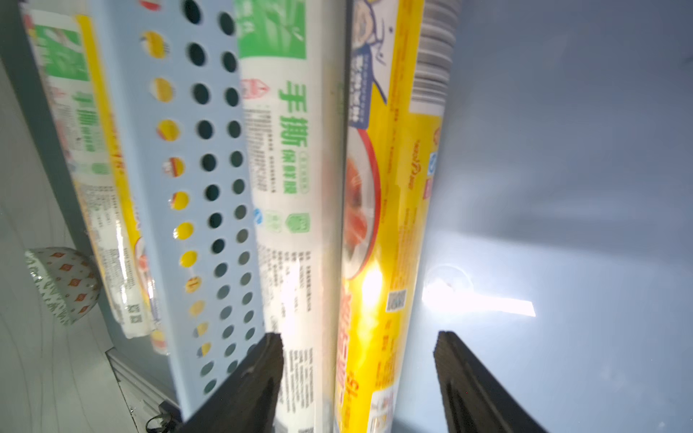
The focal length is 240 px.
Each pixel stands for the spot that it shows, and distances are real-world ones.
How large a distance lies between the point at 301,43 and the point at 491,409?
0.404 ft

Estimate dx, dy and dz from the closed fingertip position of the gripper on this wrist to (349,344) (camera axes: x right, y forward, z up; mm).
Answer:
(-4, 31, -12)

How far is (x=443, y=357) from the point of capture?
0.088 meters

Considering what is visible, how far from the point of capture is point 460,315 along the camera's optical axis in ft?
0.462

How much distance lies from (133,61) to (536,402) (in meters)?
0.239

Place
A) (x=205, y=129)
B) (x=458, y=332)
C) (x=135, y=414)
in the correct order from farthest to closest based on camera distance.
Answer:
(x=135, y=414) > (x=458, y=332) > (x=205, y=129)

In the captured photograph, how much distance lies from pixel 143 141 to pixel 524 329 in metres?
0.194

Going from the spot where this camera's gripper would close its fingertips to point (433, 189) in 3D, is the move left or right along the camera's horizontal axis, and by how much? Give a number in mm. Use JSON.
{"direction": "right", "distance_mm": 40}

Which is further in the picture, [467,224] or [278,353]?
[467,224]

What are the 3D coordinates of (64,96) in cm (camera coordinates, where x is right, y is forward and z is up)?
(-22.4, 19.1, 8.5)

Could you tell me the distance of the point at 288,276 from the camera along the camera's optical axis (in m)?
0.124

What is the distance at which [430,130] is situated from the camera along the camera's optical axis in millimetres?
92

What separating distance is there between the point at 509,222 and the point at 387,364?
0.297 feet

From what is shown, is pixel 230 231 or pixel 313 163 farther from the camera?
pixel 230 231

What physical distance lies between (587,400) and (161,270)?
21.8cm

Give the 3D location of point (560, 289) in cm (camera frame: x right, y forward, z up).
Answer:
(10.1, 11.6, -3.4)

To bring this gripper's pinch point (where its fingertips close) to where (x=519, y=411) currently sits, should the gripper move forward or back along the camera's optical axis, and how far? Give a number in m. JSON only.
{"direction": "back", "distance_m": 0.031}

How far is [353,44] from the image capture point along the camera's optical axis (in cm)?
9.3

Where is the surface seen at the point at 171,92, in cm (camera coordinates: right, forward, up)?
(-7.1, 9.7, 4.5)

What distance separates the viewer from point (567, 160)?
10.2 centimetres

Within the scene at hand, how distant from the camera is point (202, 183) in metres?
0.116

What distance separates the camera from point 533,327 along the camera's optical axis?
4.94 inches

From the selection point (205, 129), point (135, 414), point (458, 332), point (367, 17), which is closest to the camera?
point (367, 17)

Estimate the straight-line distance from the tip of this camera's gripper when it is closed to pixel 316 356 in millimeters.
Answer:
57

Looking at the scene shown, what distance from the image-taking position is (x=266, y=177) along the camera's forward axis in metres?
0.109

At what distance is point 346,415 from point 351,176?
0.432ft

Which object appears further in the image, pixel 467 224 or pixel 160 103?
pixel 467 224
